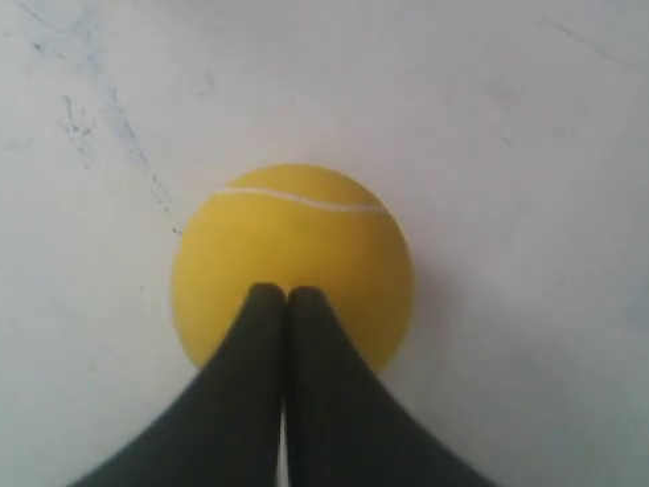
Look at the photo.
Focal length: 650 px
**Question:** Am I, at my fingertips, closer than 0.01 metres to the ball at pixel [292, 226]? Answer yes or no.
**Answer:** no

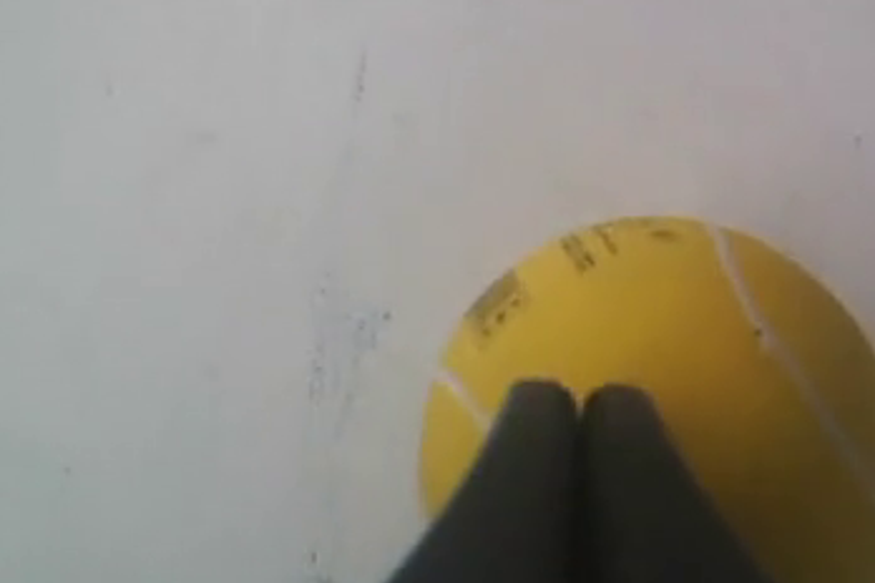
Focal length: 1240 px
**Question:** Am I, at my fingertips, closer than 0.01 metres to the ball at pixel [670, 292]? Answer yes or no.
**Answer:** no

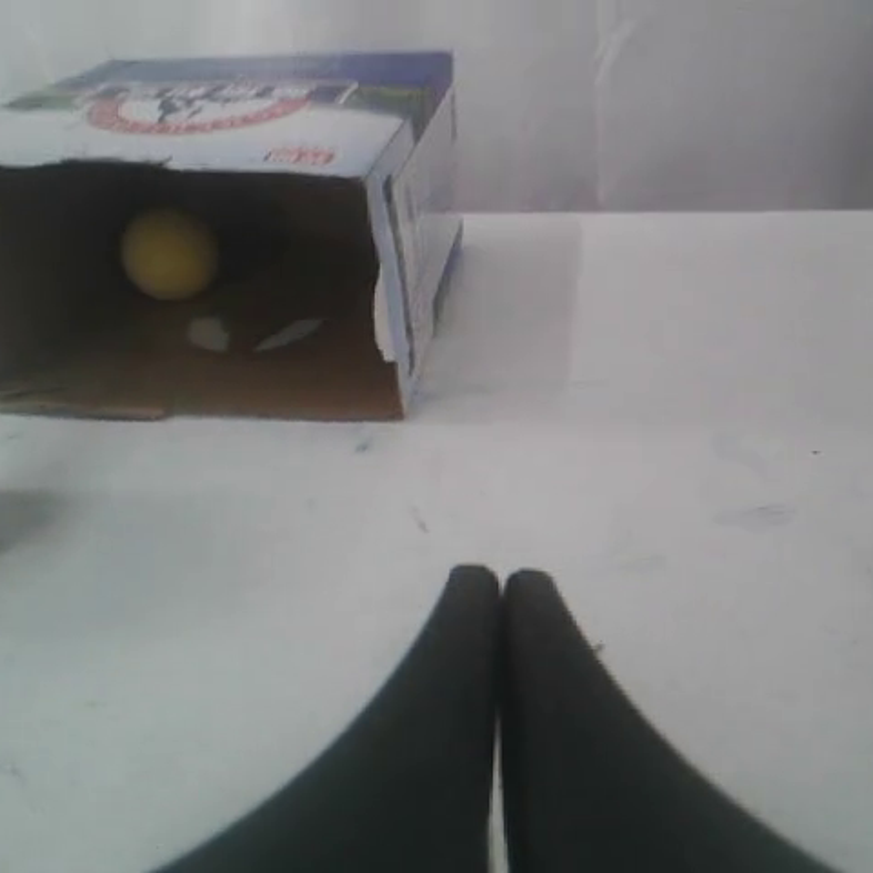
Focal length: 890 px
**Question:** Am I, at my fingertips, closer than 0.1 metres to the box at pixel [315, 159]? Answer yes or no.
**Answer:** no

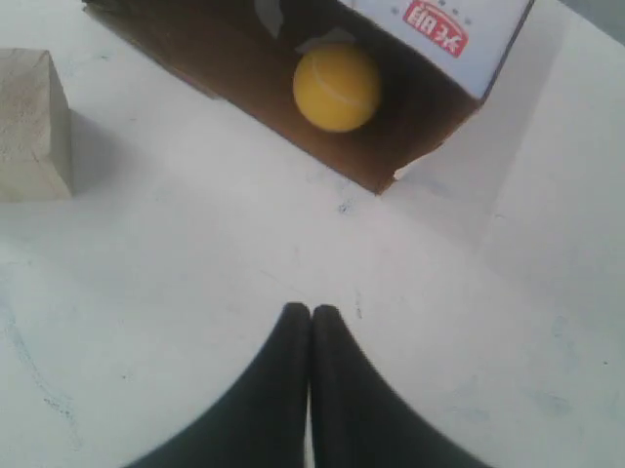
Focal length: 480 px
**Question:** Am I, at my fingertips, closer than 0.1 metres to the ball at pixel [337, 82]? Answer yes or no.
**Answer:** no

